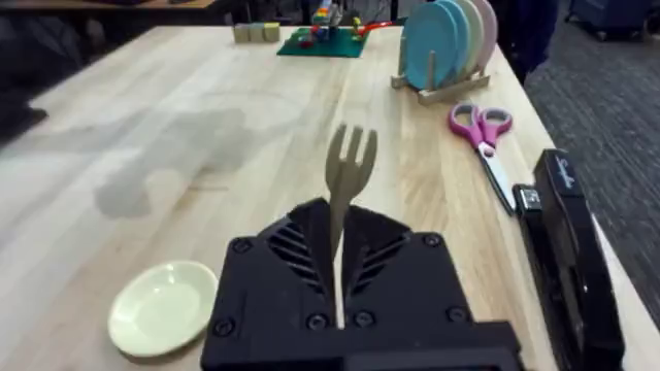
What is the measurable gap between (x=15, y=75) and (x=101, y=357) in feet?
4.80

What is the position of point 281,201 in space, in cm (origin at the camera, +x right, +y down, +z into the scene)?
(-5.5, 2.2, 38.5)

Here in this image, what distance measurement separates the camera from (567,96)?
7.256 ft

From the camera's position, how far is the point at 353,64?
66.2cm

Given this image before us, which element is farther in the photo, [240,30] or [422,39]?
[240,30]

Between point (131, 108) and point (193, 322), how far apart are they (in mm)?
410

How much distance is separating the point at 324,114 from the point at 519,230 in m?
0.29

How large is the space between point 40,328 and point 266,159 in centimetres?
25.4

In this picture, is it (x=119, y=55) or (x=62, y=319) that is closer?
(x=62, y=319)

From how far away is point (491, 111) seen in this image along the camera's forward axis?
19.19 inches

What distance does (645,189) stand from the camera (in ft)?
5.11

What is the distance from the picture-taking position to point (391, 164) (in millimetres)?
426

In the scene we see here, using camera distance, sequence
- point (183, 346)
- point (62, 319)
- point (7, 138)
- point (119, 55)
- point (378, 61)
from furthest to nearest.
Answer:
1. point (119, 55)
2. point (378, 61)
3. point (7, 138)
4. point (62, 319)
5. point (183, 346)

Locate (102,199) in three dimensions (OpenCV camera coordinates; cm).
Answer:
(-24.7, 2.0, 40.1)

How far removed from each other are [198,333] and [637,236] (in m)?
1.62

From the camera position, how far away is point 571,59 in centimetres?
261.6

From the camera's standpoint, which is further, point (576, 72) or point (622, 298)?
point (576, 72)

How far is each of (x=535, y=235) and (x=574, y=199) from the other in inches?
1.95

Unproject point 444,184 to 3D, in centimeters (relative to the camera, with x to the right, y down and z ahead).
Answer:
(11.5, 0.5, 39.3)

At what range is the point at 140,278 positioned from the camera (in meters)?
0.30

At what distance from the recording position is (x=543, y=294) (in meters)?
0.28

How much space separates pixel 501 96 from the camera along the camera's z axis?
541 millimetres

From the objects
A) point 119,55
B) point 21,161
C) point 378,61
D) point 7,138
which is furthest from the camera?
point 119,55
